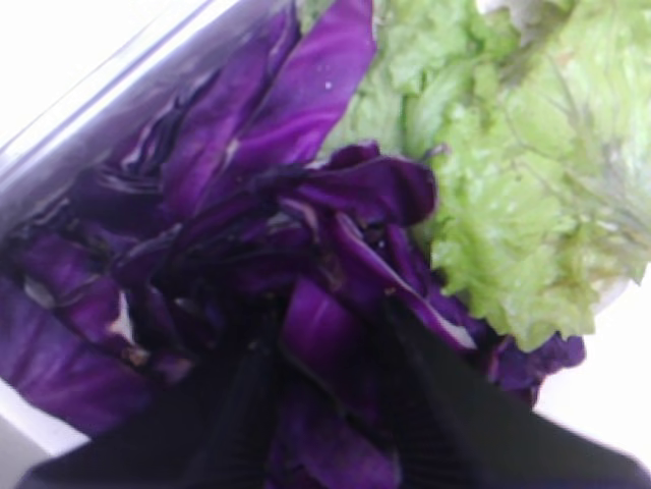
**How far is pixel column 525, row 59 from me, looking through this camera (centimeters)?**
10.6 cm

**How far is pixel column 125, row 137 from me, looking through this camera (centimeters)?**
9.7 cm

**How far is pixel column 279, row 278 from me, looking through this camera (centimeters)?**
11.1 cm

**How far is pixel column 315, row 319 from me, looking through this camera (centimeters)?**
10.4 cm

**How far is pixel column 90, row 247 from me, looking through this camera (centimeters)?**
10.9 cm

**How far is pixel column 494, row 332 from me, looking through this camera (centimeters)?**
12.5 cm

